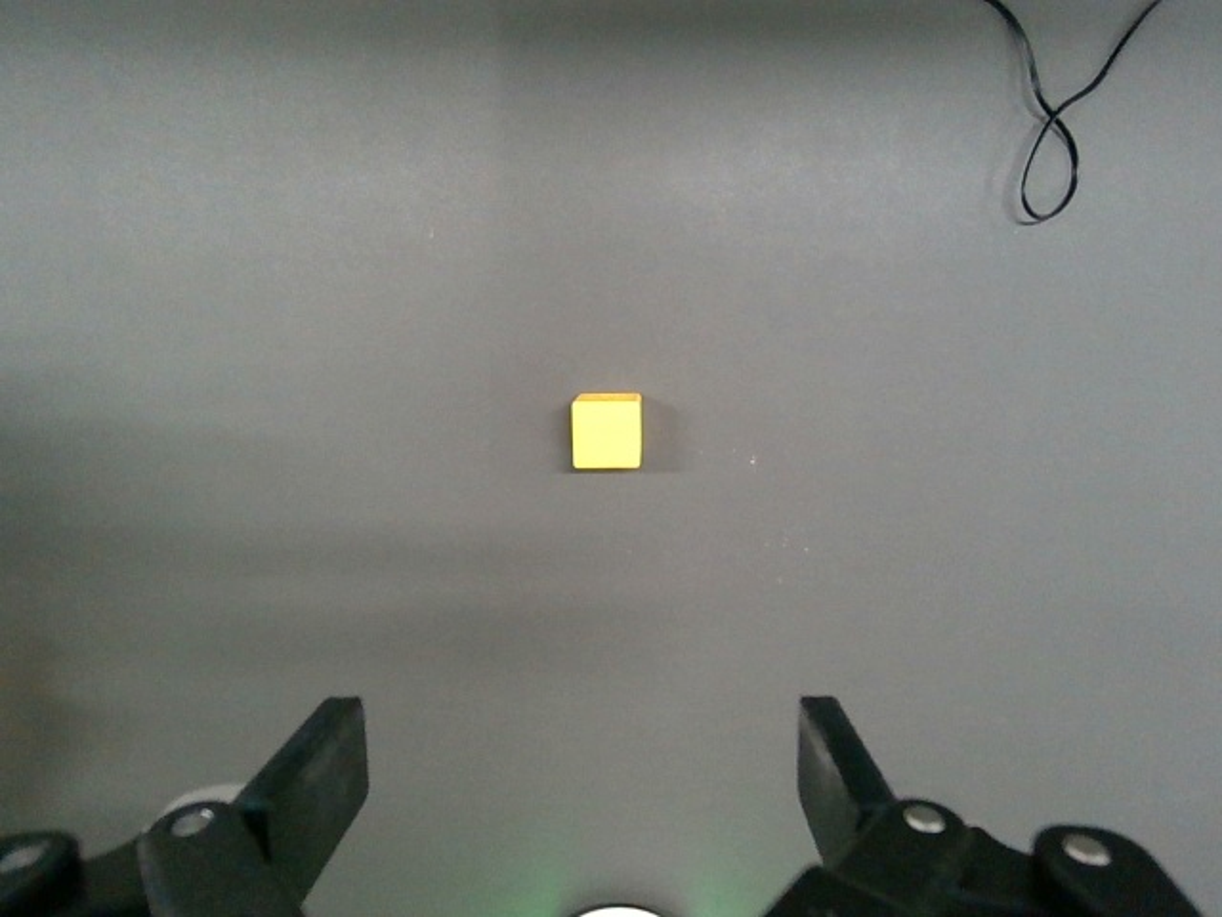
1. Estimate the yellow cube at (604, 419)'s real width, not how big it looks in the image. Round it. Reply in plain English.
The span of the yellow cube at (604, 419) from edge to edge is 2 inches.
2. Along the viewing direction, how far away is the yellow cube at (604, 419)? Round it. Reply in plain English.
The range from the camera to the yellow cube at (604, 419) is 21 inches.
